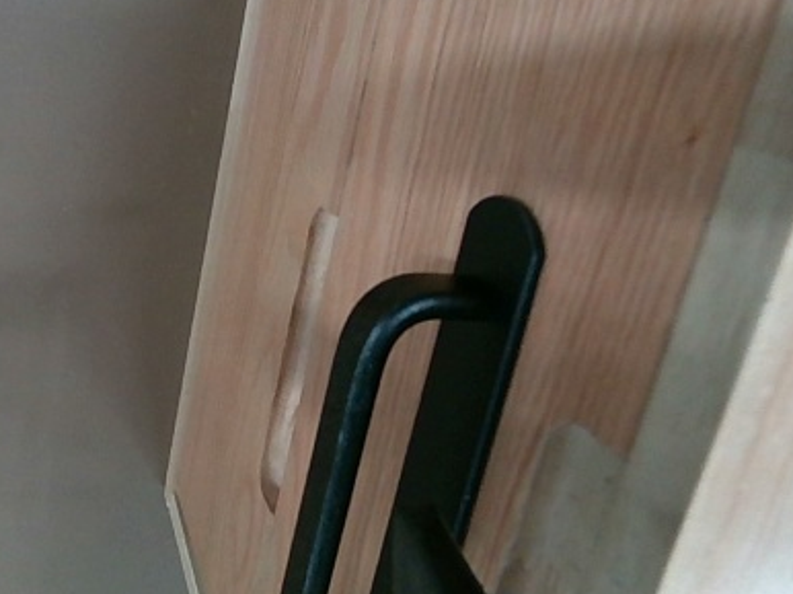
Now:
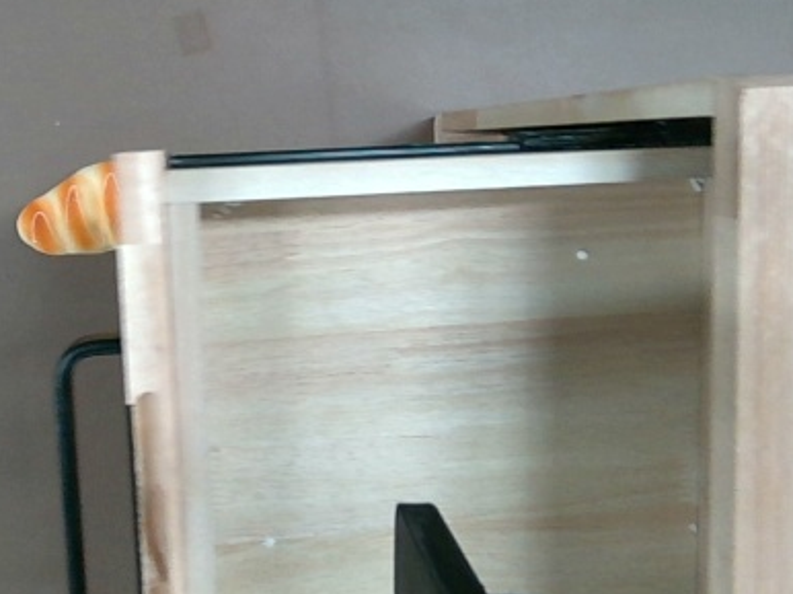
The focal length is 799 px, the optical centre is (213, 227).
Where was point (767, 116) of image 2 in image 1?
out of view
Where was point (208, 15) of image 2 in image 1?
out of view
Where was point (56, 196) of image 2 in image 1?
out of view
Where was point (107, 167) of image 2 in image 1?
out of view
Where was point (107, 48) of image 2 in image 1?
out of view
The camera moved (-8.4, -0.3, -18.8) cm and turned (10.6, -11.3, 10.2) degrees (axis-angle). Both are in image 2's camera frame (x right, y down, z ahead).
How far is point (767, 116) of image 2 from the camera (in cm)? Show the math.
Match in image 1: out of view, so can't triangulate
Estimated depth ≈ 27.6 cm
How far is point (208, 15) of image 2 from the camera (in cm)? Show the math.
Match in image 1: out of view, so can't triangulate
Estimated depth ≈ 58.1 cm
